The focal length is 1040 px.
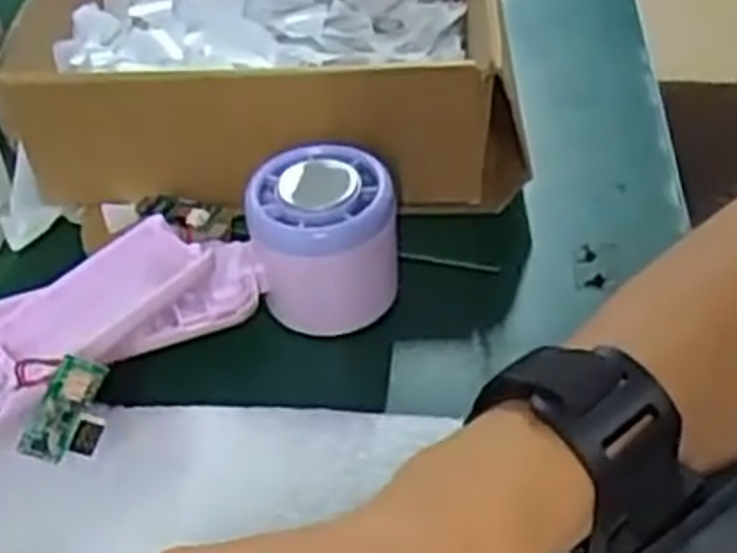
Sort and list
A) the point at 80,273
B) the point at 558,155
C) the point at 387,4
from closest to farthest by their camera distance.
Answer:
the point at 80,273 → the point at 558,155 → the point at 387,4

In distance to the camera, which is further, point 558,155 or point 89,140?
point 558,155

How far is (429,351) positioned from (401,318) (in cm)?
2.3

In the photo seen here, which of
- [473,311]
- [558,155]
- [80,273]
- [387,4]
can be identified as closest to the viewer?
[80,273]

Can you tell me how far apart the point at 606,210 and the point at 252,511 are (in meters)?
0.218

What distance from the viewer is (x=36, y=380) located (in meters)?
0.330

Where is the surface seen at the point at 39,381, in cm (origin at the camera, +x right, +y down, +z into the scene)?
(-10.5, 3.4, 33.0)

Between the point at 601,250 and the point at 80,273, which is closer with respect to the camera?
the point at 80,273

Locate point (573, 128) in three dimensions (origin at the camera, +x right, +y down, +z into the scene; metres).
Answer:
(0.099, -0.071, 0.508)

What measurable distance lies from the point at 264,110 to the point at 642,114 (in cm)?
19.2

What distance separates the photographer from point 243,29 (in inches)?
21.02

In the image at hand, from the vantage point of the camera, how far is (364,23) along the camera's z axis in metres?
0.561

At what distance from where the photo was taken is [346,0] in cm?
56.9

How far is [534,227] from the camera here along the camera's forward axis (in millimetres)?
452

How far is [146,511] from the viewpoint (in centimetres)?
34.2

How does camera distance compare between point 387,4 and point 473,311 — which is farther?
point 387,4

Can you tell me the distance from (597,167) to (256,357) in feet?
0.622

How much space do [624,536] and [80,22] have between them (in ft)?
1.246

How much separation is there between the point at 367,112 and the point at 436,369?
0.111 metres

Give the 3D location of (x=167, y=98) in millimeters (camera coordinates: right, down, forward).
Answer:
(-81, -72, 423)

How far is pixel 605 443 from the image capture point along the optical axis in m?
0.289

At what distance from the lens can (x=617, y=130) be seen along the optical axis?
50.3cm

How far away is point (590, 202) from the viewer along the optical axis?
1.536 feet
